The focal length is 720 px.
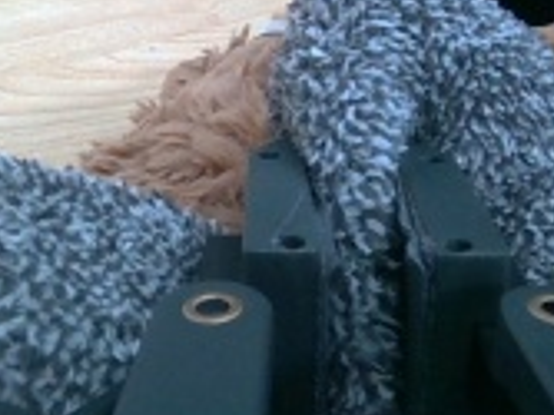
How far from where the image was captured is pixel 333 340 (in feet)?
0.305

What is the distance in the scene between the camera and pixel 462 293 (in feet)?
0.268

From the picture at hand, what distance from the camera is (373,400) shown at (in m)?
0.092

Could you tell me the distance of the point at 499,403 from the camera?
77 millimetres

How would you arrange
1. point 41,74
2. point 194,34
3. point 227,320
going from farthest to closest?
point 194,34, point 41,74, point 227,320

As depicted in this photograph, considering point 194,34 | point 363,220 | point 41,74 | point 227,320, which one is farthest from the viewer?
point 194,34

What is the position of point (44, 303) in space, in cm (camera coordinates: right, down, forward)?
(-3.1, 1.3, 9.8)

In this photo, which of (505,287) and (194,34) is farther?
(194,34)

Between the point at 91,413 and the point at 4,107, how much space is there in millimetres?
207

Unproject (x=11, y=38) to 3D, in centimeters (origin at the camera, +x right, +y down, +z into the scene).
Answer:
(-10.2, -6.5, 27.9)

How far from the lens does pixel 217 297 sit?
0.078m

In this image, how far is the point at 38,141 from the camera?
0.835 feet

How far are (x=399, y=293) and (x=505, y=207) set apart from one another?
0.085ft

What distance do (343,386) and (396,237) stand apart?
0.067 ft

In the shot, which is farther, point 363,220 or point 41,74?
point 41,74

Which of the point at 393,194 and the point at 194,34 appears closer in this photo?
the point at 393,194

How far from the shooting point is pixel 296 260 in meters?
0.084

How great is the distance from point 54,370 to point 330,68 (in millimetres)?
57

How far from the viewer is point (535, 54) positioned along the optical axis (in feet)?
0.395

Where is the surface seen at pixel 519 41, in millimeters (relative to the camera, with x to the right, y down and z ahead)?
(41, -28, 121)

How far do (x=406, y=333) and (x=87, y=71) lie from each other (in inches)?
9.02

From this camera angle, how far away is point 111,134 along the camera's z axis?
273mm

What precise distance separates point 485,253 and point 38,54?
239 mm
